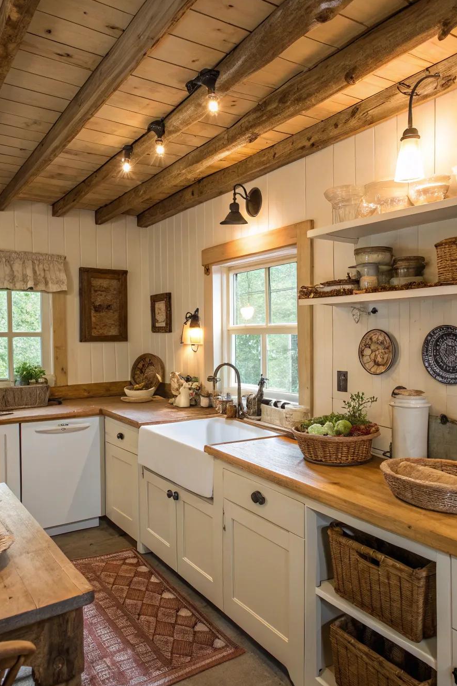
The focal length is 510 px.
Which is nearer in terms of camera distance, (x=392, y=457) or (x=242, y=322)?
(x=392, y=457)

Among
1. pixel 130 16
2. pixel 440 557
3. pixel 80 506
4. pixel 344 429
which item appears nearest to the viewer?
pixel 440 557

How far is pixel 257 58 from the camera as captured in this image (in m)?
1.84

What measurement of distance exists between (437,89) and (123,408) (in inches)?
108

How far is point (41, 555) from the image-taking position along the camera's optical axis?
1.49 m

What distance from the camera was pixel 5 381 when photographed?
3.96 m

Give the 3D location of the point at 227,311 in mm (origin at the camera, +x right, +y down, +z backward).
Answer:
(-10, -222, -3694)

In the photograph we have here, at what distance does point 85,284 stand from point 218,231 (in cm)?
140

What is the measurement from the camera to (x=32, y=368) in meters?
3.94

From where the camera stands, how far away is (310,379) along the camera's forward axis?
2745 mm

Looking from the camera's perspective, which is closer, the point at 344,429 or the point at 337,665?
the point at 337,665

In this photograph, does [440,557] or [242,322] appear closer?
[440,557]

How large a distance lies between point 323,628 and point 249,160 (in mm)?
2452

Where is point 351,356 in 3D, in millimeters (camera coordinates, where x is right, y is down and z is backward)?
(602, 67, -2508)

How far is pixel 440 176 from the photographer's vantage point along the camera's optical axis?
191 centimetres

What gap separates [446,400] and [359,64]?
131 centimetres

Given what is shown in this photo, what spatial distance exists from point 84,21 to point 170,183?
156 cm

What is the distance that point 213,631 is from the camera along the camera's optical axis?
7.79ft

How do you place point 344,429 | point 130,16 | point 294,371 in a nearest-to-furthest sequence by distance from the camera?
1. point 130,16
2. point 344,429
3. point 294,371

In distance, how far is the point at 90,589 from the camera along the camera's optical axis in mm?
1297

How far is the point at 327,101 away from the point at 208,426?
1942 millimetres

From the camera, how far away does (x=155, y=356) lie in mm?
4433

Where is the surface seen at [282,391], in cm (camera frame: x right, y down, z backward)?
(33, 30, -318)
